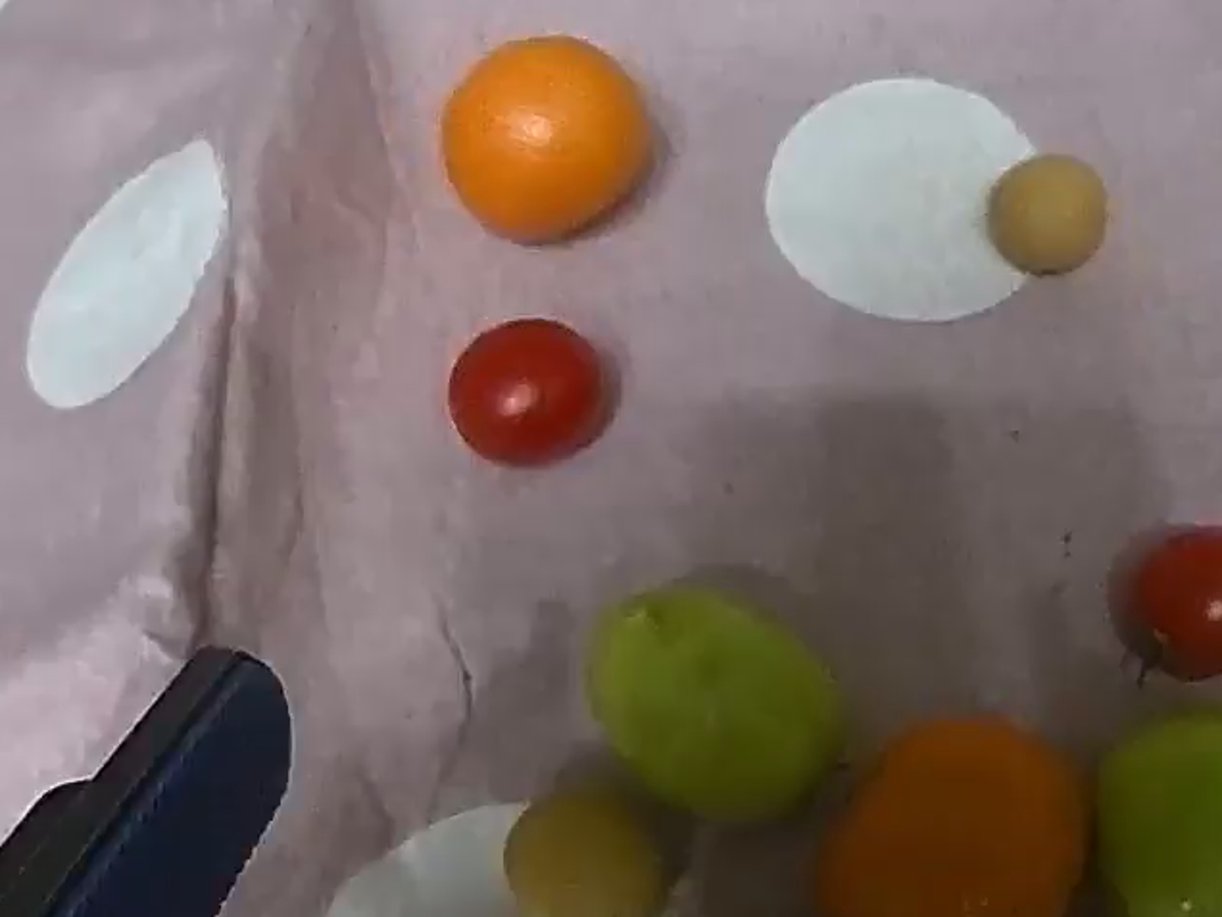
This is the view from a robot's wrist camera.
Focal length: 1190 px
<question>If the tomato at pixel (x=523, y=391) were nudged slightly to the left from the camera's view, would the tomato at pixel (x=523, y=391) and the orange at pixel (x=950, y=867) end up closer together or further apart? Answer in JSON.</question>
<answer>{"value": "further apart"}</answer>
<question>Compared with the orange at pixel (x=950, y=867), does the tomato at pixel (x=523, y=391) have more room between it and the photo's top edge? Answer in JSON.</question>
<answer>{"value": "no"}</answer>
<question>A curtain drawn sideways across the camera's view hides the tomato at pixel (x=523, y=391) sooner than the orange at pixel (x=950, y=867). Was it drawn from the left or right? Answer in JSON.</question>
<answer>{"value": "left"}</answer>
